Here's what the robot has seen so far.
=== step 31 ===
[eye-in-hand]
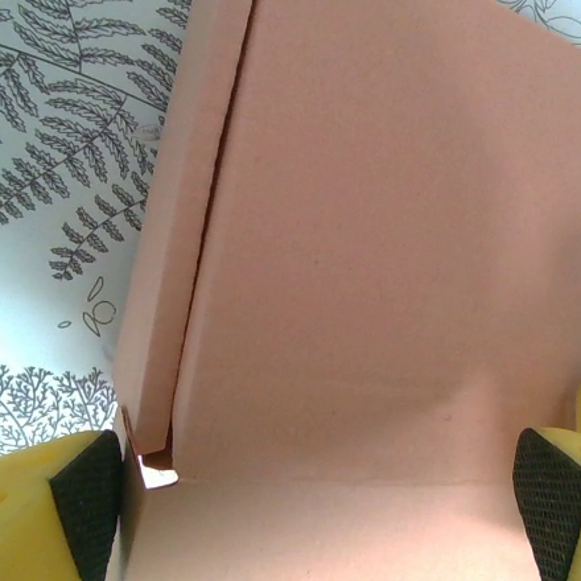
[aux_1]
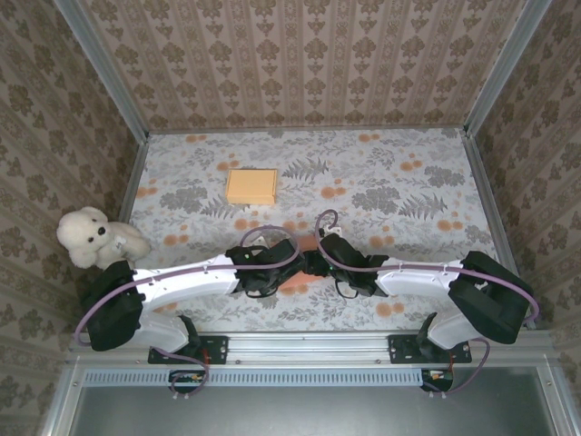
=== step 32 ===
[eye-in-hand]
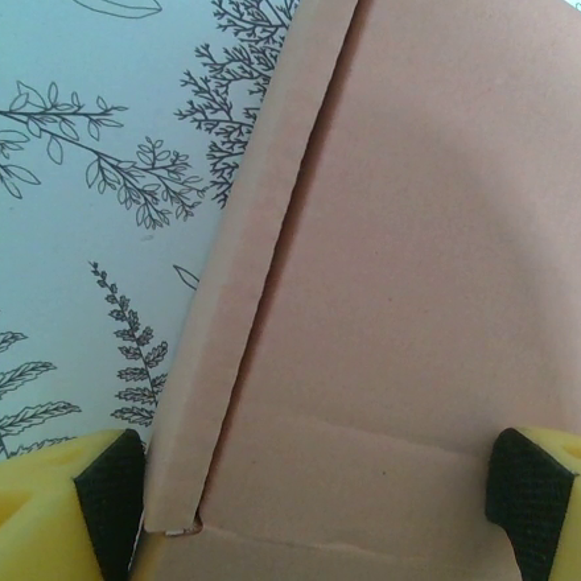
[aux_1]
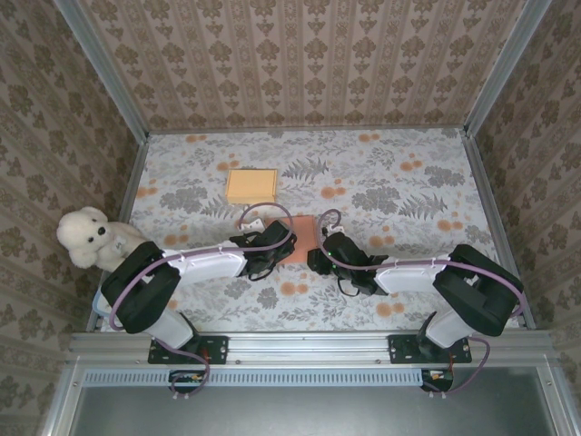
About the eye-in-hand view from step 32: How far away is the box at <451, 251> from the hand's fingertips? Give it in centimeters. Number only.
4.5

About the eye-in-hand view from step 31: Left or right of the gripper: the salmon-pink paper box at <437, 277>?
right

